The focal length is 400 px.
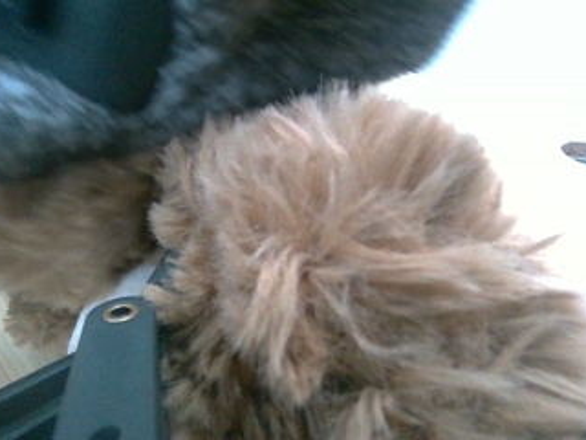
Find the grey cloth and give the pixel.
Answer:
[4,120]

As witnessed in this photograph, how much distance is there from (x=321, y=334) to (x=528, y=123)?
38.5cm

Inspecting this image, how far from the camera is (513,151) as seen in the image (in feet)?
1.058

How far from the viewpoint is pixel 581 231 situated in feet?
0.787

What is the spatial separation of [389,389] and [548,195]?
0.268 metres

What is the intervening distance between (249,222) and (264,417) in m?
0.032

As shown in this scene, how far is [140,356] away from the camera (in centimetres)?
6.0

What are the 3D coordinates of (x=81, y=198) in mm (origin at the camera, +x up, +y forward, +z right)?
(5, 85, -46)

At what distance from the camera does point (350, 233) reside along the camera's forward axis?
2.65 inches

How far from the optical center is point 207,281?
0.073 meters

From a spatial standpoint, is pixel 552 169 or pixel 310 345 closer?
pixel 310 345

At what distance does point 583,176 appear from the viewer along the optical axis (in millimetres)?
291

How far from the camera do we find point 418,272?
62 mm

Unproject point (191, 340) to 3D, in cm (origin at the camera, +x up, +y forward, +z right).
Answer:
(-2.2, 7.2, -1.9)

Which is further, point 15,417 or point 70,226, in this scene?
point 70,226

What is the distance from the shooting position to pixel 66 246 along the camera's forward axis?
3.46 inches

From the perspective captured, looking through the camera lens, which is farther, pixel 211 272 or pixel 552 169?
pixel 552 169

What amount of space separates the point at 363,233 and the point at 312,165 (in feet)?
0.051
